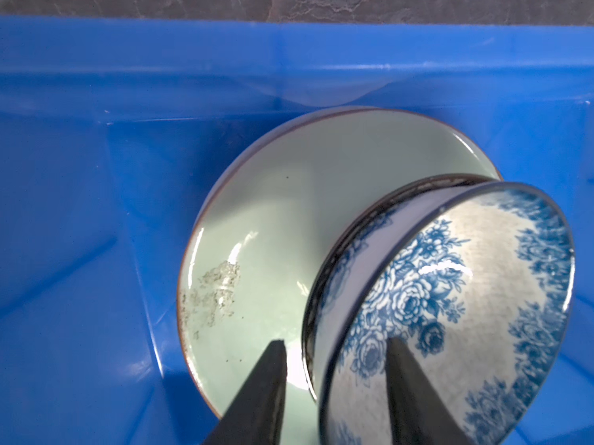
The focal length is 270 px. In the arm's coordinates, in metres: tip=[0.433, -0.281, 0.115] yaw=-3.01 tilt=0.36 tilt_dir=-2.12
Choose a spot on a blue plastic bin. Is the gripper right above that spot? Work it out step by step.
Blue plastic bin: pixel (87, 236)
Spot straight below the gripper: (302, 277)
Error right in the image ~ -0.102 m
Error up in the image ~ 0.031 m
Image right, in the arm's axes = (cos(yaw), sin(yaw)) = (cos(-3.01), sin(-3.01)) = (-0.991, -0.131)
Image up, in the arm's axes = (-sin(yaw), cos(yaw)) = (0.131, -0.991)
Move = error right * image right + error up * image up = -0.102 * (-0.991, -0.131) + 0.031 * (0.131, -0.991) = (0.105, -0.017) m
Goal = tip + move = (0.433, -0.281) + (0.105, -0.017) = (0.538, -0.298) m
Length of the move = sqrt(0.105**2 + (-0.017)**2) = 0.106 m
Lined up (within 0.02 m)? 0.106 >= 0.02, so no
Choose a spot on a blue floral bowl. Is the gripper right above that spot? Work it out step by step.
Blue floral bowl: pixel (451, 272)
Spot straight below the gripper: (302, 277)
Error right in the image ~ 0.074 m
Error up in the image ~ 0.008 m
Image right, in the arm's axes = (cos(yaw), sin(yaw)) = (cos(-3.01), sin(-3.01)) = (-0.991, -0.131)
Image up, in the arm's axes = (-sin(yaw), cos(yaw)) = (0.131, -0.991)
Move = error right * image right + error up * image up = 0.074 * (-0.991, -0.131) + 0.008 * (0.131, -0.991) = (-0.072, -0.018) m
Goal = tip + move = (0.433, -0.281) + (-0.072, -0.018) = (0.361, -0.299) m
Length of the move = sqrt((-0.072)**2 + (-0.018)**2) = 0.074 m
Lined up (within 0.02 m)? 0.074 >= 0.02, so no
